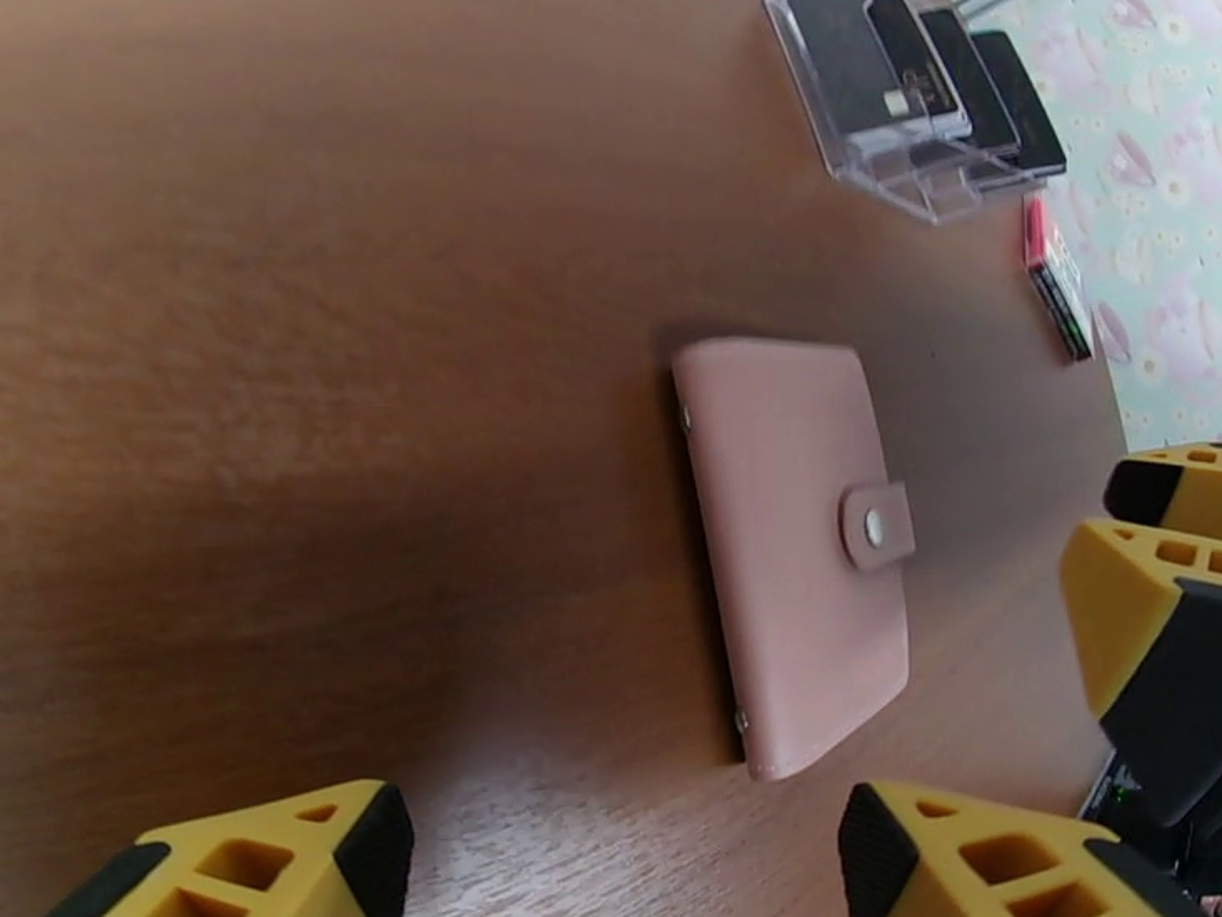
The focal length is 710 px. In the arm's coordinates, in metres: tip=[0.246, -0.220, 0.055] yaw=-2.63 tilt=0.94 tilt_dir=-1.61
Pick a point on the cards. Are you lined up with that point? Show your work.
Cards: at (867, 45)
Spot straight below the gripper: (506, 764)
Gap right in the image ≈ 0.129 m
Gap up in the image ≈ 0.261 m
Image right, in the arm's axes = (cos(yaw), sin(yaw)) = (cos(-2.63), sin(-2.63)) = (-0.872, -0.490)
Image up, in the arm's axes = (-sin(yaw), cos(yaw)) = (0.490, -0.872)
Move = gap right × image right + gap up × image up = 0.129 × (-0.872, -0.490) + 0.261 × (0.490, -0.872) = (0.015, -0.291) m
Goal = tip + move = (0.246, -0.220) + (0.015, -0.291) = (0.261, -0.511) m
Length of the move = √(0.015² + (-0.291)²) = 0.291 m
Lined up (within 0.02 m)? 0.291 ≥ 0.02, so no
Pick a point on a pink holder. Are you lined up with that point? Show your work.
Pink holder: at (799, 557)
Spot straight below the gripper: (506, 764)
Gap right in the image ≈ 0.073 m
Gap up in the image ≈ 0.046 m
Image right, in the arm's axes = (cos(yaw), sin(yaw)) = (cos(-2.63), sin(-2.63)) = (-0.872, -0.490)
Image up, in the arm's axes = (-sin(yaw), cos(yaw)) = (0.490, -0.872)
Move = gap right × image right + gap up × image up = 0.073 × (-0.872, -0.490) + 0.046 × (0.490, -0.872) = (-0.041, -0.076) m
Goal = tip + move = (0.246, -0.220) + (-0.041, -0.076) = (0.205, -0.296) m
Length of the move = √((-0.041)² + (-0.076)²) = 0.086 m
Lined up (within 0.02 m)? 0.086 ≥ 0.02, so no
